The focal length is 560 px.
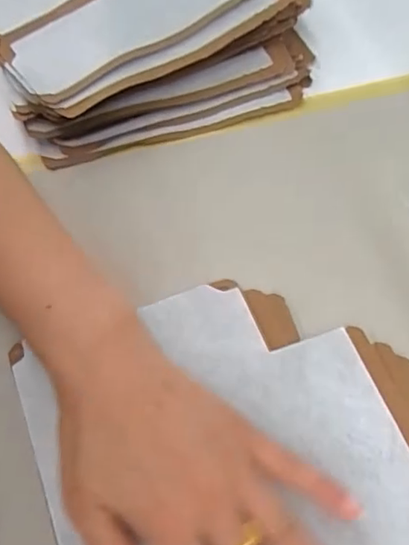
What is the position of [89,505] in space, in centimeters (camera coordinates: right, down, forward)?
(-5.2, 10.4, 24.4)

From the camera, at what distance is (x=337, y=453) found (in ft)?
0.974

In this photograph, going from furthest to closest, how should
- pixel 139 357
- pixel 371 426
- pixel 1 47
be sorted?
pixel 1 47
pixel 371 426
pixel 139 357

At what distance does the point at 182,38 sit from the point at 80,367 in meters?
0.249

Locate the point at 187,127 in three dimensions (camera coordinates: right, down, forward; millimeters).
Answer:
(-14, -104, 403)

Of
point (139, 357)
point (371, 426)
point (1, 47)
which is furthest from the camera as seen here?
point (1, 47)

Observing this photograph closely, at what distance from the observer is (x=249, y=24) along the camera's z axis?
402 millimetres

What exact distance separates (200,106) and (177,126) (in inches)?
0.92

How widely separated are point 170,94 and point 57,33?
127 mm

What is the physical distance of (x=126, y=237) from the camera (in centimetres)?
42.1

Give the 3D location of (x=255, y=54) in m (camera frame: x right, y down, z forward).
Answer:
(0.035, -0.157, 0.412)

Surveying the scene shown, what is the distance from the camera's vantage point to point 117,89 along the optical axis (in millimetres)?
371

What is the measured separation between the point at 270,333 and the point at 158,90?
185 millimetres

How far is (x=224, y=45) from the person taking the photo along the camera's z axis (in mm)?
401

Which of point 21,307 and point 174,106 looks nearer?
point 21,307

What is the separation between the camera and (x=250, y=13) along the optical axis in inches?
15.83

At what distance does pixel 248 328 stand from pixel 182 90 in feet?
0.597

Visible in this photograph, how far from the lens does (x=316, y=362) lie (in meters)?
0.321

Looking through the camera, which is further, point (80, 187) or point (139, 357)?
point (80, 187)

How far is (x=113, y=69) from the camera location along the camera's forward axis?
0.366m

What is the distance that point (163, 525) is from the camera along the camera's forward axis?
0.802 feet

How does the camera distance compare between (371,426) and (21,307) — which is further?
(371,426)

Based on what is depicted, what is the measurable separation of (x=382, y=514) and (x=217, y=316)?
13.0 cm
